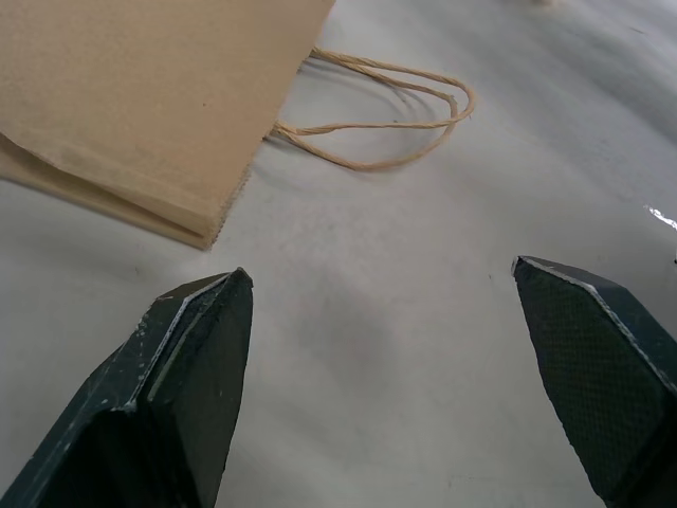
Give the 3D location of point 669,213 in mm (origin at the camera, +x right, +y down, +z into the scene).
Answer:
(196, -25, 244)

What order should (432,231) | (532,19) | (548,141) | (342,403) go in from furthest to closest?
(532,19) > (548,141) > (432,231) > (342,403)

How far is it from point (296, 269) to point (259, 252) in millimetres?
14

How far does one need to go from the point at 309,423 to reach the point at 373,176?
0.108 m

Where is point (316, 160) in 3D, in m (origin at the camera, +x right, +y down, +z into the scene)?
(-0.009, -0.041, 0.180)

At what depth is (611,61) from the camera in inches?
13.34

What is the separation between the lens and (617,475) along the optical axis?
2.54 inches

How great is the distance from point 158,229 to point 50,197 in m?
0.033

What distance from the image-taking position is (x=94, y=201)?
0.131 m

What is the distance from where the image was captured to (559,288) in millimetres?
82

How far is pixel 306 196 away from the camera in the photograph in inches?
6.59

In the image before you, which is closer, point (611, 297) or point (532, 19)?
point (611, 297)

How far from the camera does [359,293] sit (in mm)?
152

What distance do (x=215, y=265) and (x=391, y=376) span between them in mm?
69

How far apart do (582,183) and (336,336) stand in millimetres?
181

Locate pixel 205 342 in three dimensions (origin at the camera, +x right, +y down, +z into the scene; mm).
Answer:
(-21, 14, 67)

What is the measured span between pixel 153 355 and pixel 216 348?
12 millimetres

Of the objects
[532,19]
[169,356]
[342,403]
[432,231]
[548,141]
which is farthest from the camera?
[532,19]

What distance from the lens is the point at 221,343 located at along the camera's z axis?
0.075m

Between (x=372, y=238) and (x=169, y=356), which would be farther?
(x=372, y=238)

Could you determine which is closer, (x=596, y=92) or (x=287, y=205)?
(x=287, y=205)

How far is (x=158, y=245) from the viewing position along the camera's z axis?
0.437 ft

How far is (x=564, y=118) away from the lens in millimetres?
268
